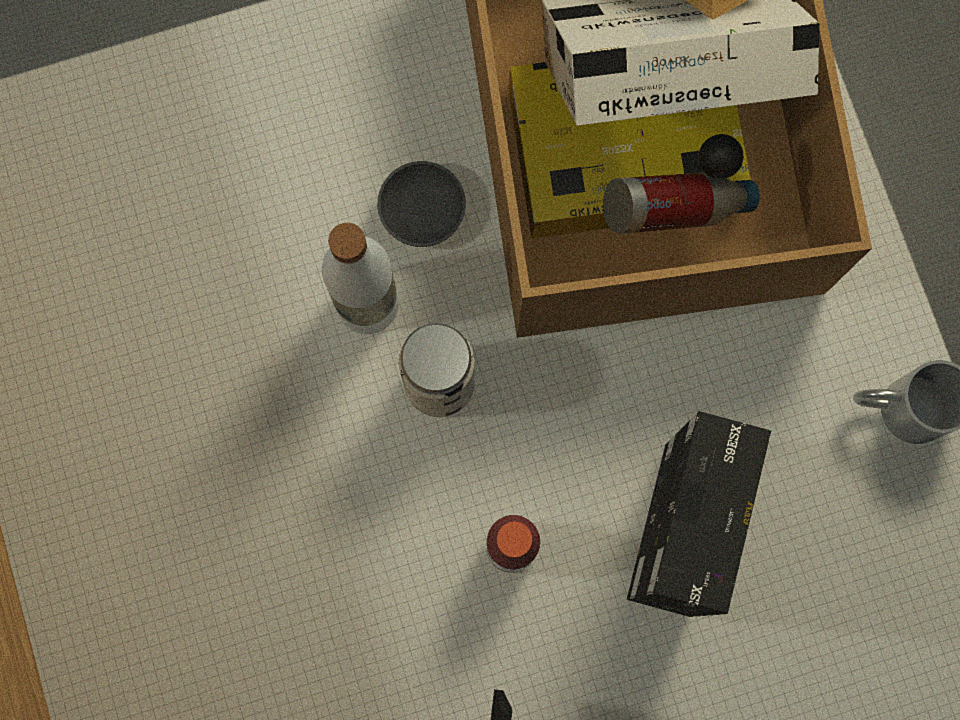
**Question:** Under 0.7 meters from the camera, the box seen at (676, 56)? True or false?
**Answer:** false

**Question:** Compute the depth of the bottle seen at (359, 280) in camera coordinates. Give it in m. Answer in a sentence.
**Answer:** The depth is 1.24 meters.

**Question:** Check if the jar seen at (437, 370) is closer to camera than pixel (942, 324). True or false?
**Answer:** true

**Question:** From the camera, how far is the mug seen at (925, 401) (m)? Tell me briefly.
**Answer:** Looks like 1.39 meters.

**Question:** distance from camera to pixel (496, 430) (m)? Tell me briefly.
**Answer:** Estimated at 1.39 meters.

